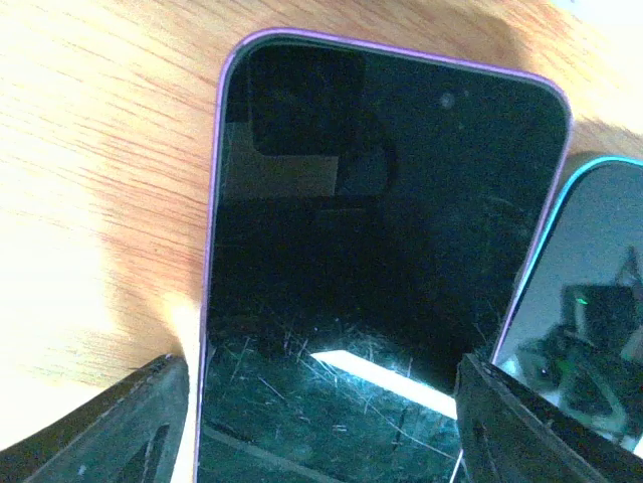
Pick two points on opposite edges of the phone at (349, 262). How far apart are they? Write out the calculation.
Physical size ≈ 6.8 cm
Opposite edges: (207, 252), (514, 275)
Size in the image = √((514 - 207)² + (275 - 252)²) = 308 px
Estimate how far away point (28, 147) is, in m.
0.07
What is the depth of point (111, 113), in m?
0.07
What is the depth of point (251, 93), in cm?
7.0
